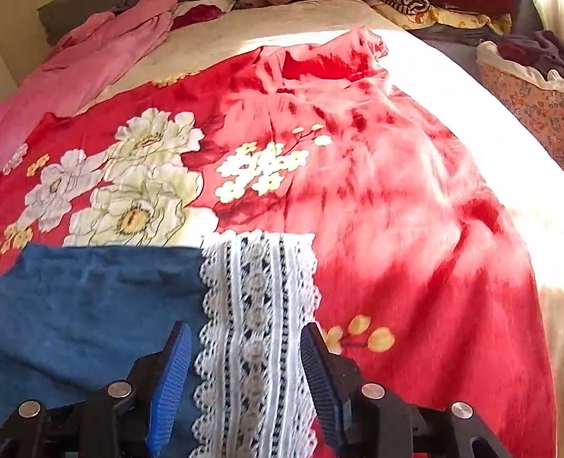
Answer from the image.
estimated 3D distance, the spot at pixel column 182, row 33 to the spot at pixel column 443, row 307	145 cm
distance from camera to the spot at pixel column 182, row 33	115 cm
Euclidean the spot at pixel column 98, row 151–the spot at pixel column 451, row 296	45 cm
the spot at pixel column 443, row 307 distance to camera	17 cm
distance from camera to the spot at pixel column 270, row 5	130 cm
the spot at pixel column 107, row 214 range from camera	29 cm
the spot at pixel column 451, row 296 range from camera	17 cm
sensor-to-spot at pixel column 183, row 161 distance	33 cm
